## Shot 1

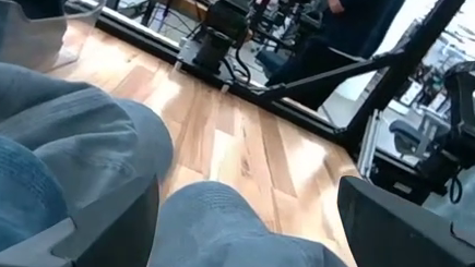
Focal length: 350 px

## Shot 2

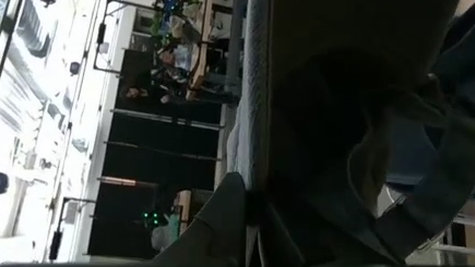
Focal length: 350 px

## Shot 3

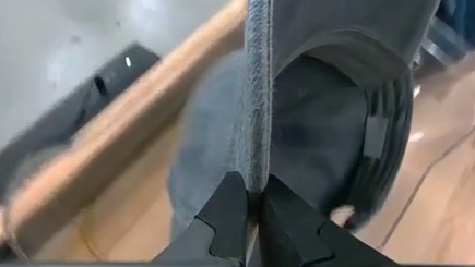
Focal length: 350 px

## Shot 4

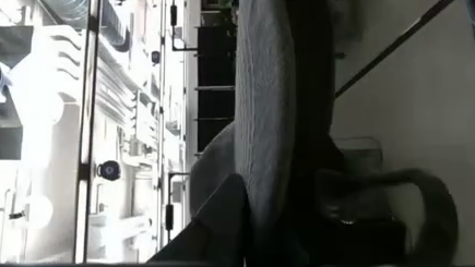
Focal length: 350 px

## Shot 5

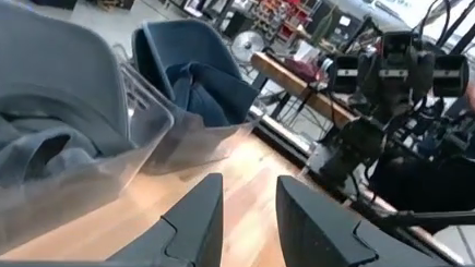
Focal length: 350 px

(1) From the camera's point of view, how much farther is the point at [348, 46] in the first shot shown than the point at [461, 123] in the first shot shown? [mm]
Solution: 1581 millimetres behind.
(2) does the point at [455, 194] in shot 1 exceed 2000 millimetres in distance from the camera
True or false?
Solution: false
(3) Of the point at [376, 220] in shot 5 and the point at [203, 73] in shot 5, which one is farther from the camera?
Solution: The point at [376, 220] in shot 5 is the farther one.
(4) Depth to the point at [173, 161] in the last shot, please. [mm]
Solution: About 504 millimetres from the camera.
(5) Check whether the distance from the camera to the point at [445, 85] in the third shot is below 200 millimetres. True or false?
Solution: false
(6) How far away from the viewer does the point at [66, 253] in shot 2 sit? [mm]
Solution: It's 3806 millimetres away.
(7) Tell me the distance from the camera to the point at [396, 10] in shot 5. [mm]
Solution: Looks like 4591 millimetres.
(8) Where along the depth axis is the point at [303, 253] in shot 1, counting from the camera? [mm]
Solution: Approximately 254 millimetres.
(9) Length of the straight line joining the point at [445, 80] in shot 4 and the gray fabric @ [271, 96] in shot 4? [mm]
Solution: Straight line: 2440 millimetres.
